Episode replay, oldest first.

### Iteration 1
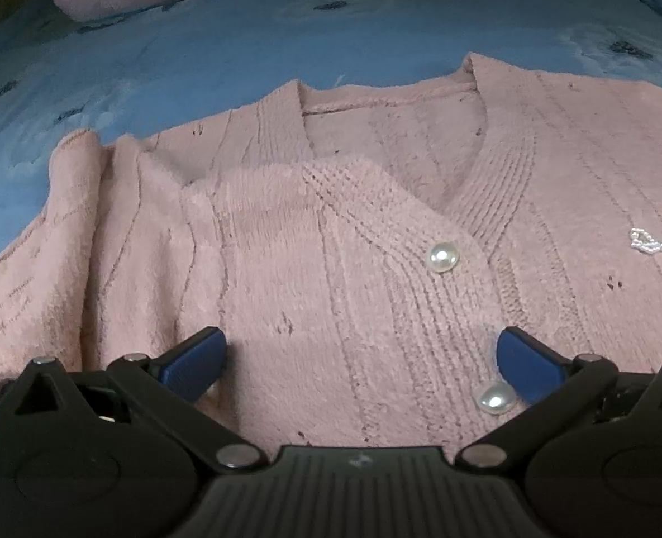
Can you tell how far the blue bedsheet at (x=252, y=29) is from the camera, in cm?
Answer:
44.1 cm
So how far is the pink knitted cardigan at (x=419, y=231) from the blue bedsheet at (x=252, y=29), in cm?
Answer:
40.2 cm
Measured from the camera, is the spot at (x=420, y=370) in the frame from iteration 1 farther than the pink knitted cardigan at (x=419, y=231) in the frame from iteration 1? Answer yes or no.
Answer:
no
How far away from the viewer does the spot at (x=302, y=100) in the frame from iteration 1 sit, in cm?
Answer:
26.9 cm

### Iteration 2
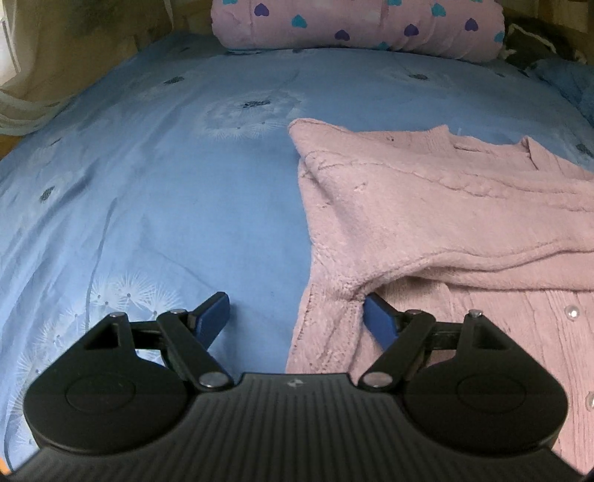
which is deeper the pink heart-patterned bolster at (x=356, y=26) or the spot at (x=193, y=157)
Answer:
the pink heart-patterned bolster at (x=356, y=26)
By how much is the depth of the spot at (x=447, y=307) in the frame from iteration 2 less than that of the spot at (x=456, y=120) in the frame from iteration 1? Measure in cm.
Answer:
9.9 cm

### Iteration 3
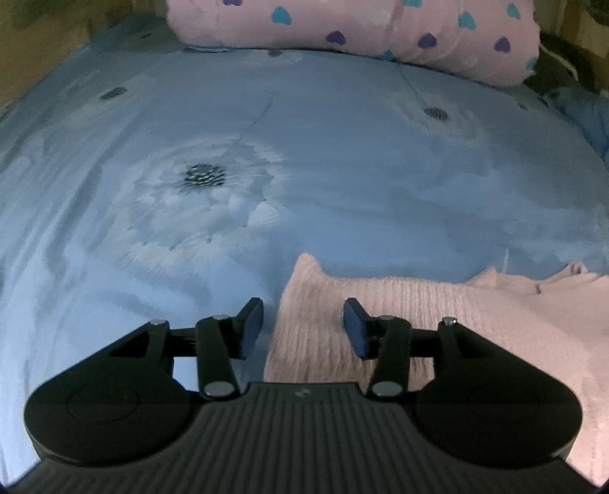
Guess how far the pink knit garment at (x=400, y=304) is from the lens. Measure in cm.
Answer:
17.1 cm
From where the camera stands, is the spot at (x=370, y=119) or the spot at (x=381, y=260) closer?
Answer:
the spot at (x=381, y=260)
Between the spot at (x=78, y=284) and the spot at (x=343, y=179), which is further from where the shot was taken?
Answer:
the spot at (x=343, y=179)
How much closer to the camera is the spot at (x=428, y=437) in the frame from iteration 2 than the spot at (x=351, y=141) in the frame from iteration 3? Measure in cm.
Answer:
26.8 cm
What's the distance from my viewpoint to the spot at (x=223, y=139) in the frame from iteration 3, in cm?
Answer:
29.9 cm
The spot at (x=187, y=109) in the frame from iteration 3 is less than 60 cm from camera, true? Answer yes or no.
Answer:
yes
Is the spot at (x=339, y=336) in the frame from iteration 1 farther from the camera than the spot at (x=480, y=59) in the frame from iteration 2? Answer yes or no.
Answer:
no
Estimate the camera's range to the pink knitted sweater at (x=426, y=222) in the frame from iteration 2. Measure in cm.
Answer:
16.3 cm
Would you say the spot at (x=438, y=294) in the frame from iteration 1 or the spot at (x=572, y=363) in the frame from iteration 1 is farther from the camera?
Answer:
the spot at (x=438, y=294) in the frame from iteration 1
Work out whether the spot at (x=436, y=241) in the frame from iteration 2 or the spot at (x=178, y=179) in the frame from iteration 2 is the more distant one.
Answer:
the spot at (x=178, y=179) in the frame from iteration 2
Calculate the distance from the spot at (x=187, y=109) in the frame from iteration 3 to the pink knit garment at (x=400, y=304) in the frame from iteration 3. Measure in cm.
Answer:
36.3 cm
